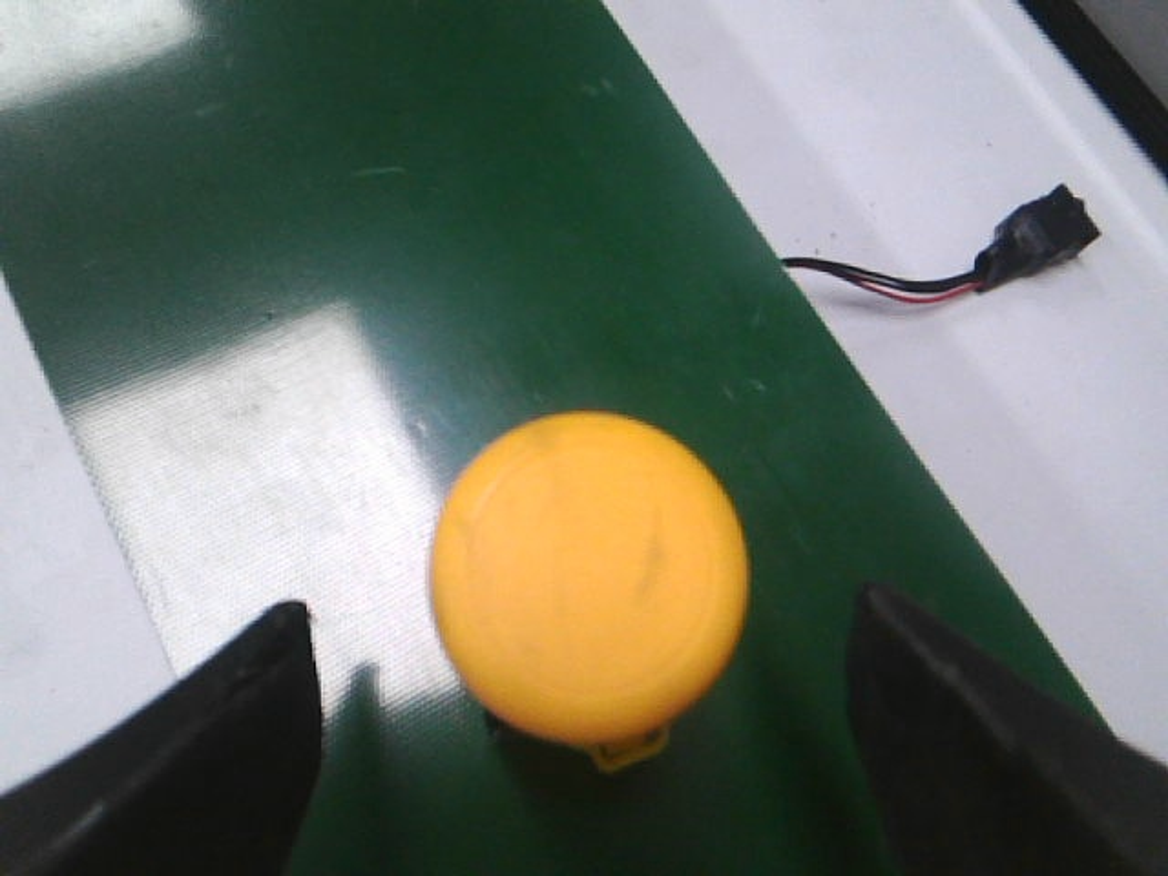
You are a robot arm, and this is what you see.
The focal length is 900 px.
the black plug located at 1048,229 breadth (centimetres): 2.0
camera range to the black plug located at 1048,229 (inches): 11.1
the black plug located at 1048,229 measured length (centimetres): 4.0
